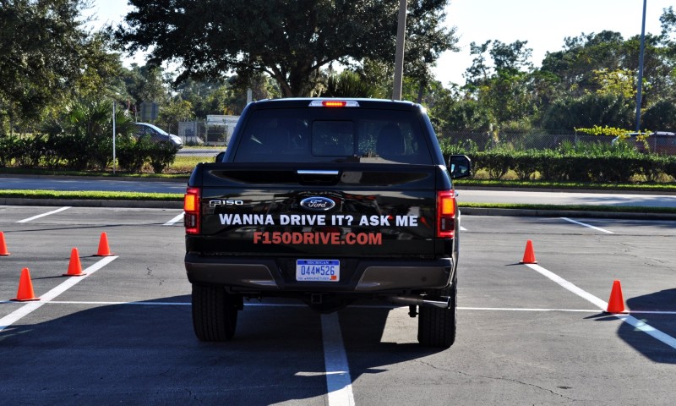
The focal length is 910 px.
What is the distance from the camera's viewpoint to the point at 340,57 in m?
35.3

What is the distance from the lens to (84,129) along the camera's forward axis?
111ft

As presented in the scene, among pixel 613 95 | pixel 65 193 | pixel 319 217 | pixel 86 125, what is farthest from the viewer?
pixel 613 95

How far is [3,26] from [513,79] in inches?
2158

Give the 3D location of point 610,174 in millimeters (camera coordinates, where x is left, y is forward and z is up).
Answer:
(-10248, 34125, 1065)

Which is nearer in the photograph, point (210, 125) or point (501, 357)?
point (501, 357)

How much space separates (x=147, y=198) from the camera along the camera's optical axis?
72.2ft

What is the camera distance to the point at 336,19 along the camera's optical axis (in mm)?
32781

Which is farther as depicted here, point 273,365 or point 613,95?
point 613,95

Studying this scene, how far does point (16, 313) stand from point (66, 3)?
2672cm

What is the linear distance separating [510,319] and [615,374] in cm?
224

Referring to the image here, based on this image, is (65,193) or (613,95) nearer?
(65,193)

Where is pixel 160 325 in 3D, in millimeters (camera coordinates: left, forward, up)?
(1636, 8344, -1123)

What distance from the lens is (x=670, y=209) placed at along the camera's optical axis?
22.3 meters

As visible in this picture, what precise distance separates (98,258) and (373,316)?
5.26m

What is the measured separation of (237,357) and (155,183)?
77.7 ft

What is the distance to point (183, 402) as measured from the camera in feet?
19.1

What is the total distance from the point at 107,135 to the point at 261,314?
2614 centimetres

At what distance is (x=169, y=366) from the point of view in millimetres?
6754

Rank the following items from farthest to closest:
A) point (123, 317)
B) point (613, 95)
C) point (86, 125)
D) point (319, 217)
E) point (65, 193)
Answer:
point (613, 95) > point (86, 125) > point (65, 193) > point (123, 317) > point (319, 217)

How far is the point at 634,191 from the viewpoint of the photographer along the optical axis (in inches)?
1225

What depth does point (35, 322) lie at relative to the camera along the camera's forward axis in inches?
328

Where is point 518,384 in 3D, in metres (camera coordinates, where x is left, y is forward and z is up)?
(-1.27, 6.40, -1.28)
